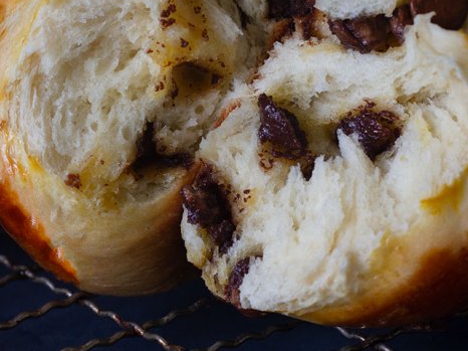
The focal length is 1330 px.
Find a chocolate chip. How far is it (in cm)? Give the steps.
Position in the image: (210, 207)
Edges: (197, 174), (226, 250)
Size in the image = sqrt((226 - 197)^2 + (250 - 174)^2) = 81 px
Real size ≈ 1.3 cm
Depth = focal length * real size / size in the image = 1330 * 1.3 / 81 = 21.3 cm
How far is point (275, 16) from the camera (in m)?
0.221
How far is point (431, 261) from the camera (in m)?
0.197
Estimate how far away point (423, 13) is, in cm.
20.1
